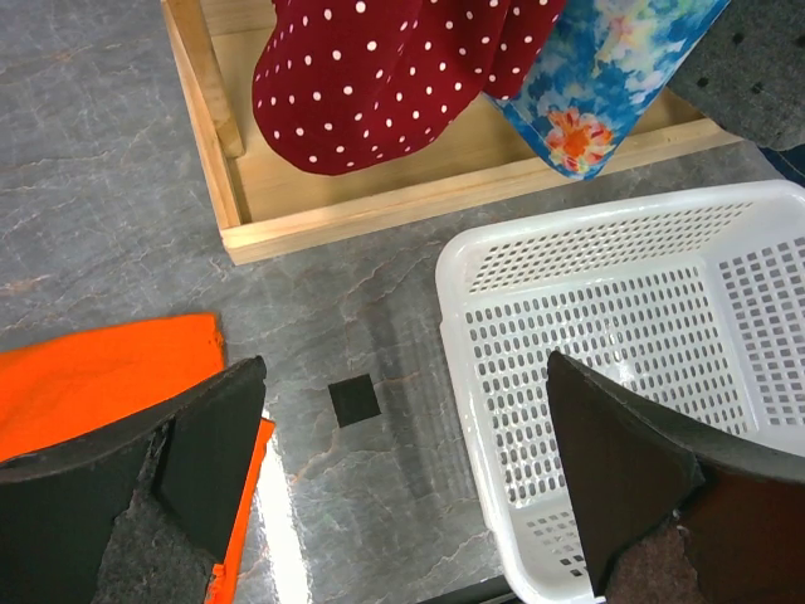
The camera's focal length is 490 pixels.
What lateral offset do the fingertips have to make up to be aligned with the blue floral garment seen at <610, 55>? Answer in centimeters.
That's 8.5 cm right.
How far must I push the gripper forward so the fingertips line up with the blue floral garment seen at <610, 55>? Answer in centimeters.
12.6 cm.
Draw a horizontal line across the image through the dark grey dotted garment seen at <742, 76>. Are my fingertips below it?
Yes.
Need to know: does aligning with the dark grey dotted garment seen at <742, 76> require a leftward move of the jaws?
No
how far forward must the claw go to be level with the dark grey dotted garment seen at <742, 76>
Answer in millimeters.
120 mm from the fingertips.
